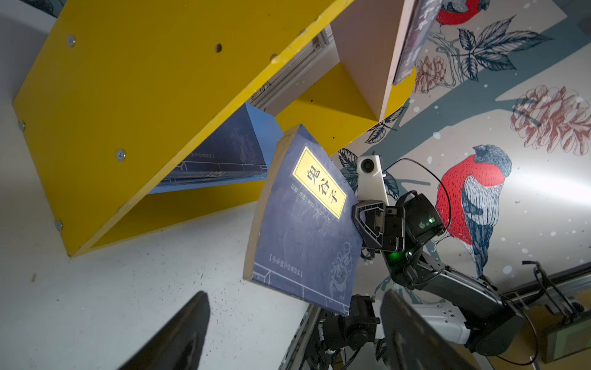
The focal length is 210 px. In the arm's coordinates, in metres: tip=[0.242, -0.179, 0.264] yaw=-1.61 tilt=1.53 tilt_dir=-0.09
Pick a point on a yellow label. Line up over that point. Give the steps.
Yellow label: at (310, 172)
Going straight down, the gripper lands: below the picture
Gap right in the picture ≈ 0.012 m
Gap up in the picture ≈ 0.118 m
Picture right, in the arm's axes = (cos(yaw), sin(yaw)) = (cos(-1.61), sin(-1.61)) = (-0.039, -0.999)
Picture up, in the arm's axes = (-sin(yaw), cos(yaw)) = (0.999, -0.039)
Move = gap right × picture right + gap up × picture up = 0.012 × (-0.039, -0.999) + 0.118 × (0.999, -0.039) = (0.117, -0.017) m
New position = tip + move = (0.242, -0.179) + (0.117, -0.017) = (0.359, -0.196) m
Length of the move = √(0.117² + (-0.017)²) = 0.118 m
Lined up before moving (within 0.02 m)? 0.118 ≥ 0.02, so no
